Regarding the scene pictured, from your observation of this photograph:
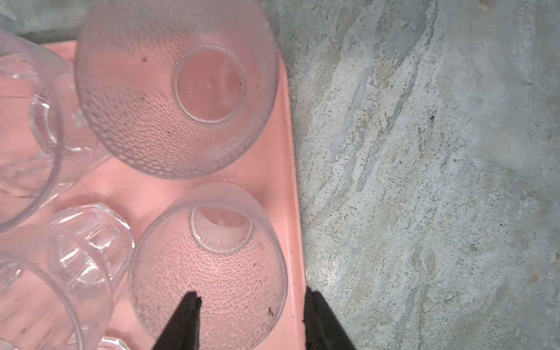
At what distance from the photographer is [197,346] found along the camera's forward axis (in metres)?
0.093

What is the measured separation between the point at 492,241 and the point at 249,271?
178mm

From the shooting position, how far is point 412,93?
0.222 metres

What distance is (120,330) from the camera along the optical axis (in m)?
0.235

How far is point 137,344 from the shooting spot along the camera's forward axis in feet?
0.783

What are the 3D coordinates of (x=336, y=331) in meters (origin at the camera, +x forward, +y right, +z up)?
(0.083, 0.013, -0.035)

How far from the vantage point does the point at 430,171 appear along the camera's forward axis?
0.235 m

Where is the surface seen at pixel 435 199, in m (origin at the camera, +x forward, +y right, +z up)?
(0.240, 0.110, -0.015)

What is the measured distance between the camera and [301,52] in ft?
0.684

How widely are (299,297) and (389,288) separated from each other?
0.220 feet

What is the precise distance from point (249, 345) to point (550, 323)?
0.797 ft

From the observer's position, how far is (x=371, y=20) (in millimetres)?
208

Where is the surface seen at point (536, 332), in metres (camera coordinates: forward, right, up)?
(0.269, 0.189, -0.108)

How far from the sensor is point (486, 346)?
267mm

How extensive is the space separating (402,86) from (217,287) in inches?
7.25

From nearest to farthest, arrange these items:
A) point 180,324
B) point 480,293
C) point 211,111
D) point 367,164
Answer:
point 180,324 → point 211,111 → point 367,164 → point 480,293

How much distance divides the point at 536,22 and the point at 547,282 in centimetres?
17.7

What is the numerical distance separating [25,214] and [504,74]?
0.293 m

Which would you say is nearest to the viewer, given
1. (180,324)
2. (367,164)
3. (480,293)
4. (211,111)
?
(180,324)

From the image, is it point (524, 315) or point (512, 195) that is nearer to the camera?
point (512, 195)

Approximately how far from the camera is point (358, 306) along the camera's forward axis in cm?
25.1

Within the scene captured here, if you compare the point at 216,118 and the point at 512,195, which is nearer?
the point at 216,118

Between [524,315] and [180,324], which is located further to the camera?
[524,315]
